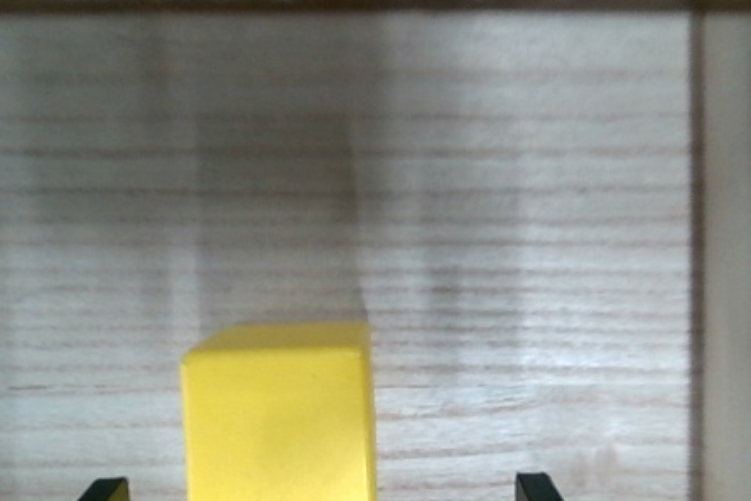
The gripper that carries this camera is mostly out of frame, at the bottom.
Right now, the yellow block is 1.0 inches from the gripper tips.
